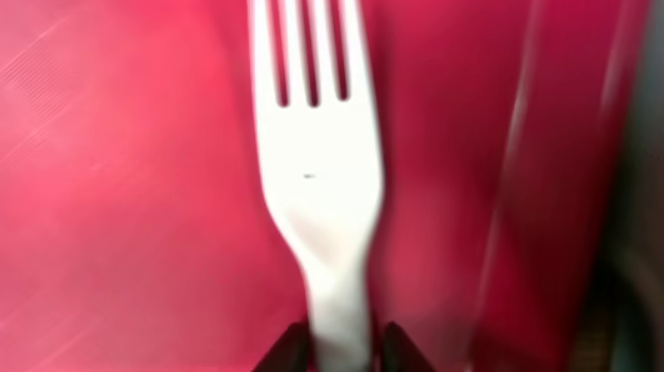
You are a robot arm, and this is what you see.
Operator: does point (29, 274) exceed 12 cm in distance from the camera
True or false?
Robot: False.
